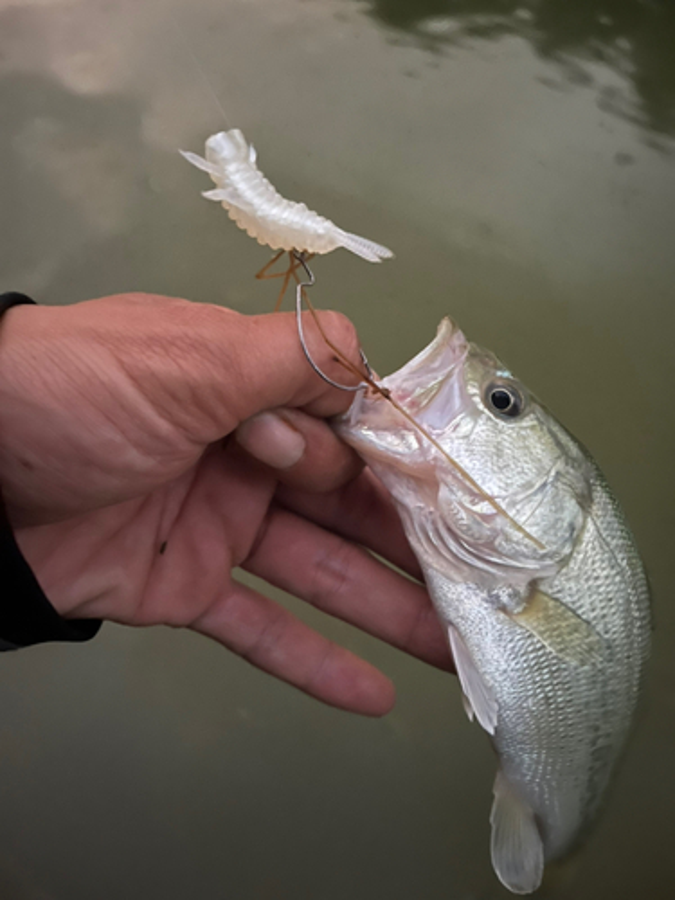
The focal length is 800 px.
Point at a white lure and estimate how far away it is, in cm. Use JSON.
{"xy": [270, 204], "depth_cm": 23.4}
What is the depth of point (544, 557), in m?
0.307
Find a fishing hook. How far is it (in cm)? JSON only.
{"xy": [301, 332], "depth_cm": 26.3}
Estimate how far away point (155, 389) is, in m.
0.254
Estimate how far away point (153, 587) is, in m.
0.343
